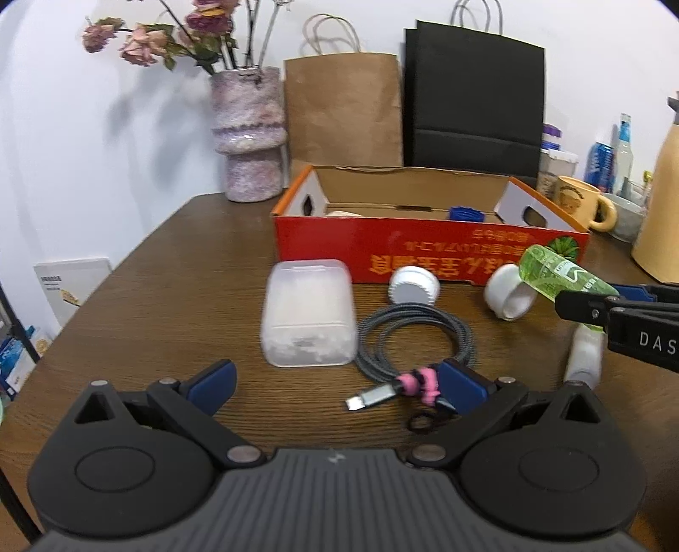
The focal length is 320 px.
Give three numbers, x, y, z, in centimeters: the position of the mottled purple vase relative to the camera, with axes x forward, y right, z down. [45.4, -14.3, -24.8]
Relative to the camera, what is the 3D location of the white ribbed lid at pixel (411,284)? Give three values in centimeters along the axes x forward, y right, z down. [24.7, 5.8, 0.1]
